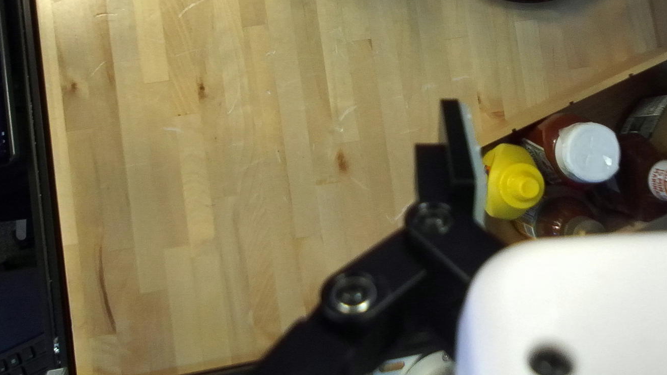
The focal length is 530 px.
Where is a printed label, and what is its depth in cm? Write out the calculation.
Location: (663, 170)
Edges: (663, 200), (666, 160)
Span in the image = √((666 − 663)² + (200 − 160)²) = 40 px
Physical span ≈ 3.4 cm
Distance = focal length × physical span ÷ span in the image = 530 × 3.4 ÷ 40 = 45.0 cm
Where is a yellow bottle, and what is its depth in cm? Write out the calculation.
Location: (514, 191)
Edges: (512, 144), (516, 218)
Span in the image = √((516 − 512)² + (218 − 144)²) = 74 px
Physical span ≈ 6.5 cm
Distance = focal length × physical span ÷ span in the image = 530 × 6.5 ÷ 74 = 46.6 cm
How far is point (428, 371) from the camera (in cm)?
57.4
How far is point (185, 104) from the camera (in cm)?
58.4
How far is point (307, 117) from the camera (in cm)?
59.5
